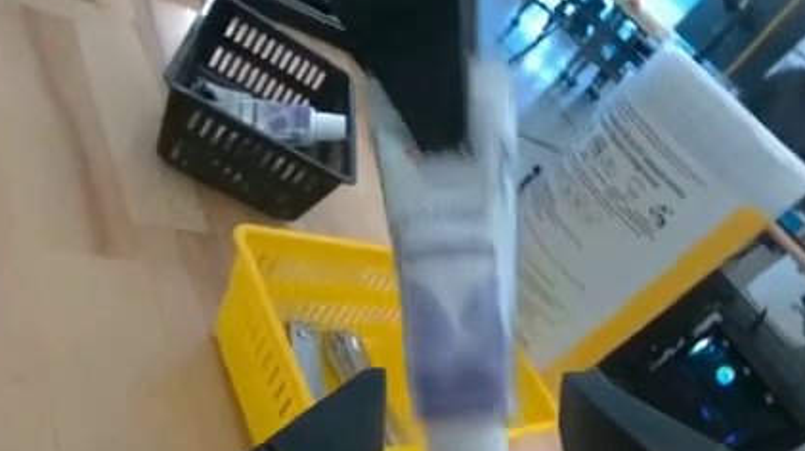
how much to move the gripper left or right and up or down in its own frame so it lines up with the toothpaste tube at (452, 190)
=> Left 0.5 centimetres, up 2.8 centimetres.
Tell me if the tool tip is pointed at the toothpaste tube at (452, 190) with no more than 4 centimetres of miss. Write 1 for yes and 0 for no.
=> 1
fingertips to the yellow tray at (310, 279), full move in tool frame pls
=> Left 6.8 centimetres, down 4.7 centimetres, forward 18.7 centimetres.
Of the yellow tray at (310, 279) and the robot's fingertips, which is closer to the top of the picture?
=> The yellow tray at (310, 279).
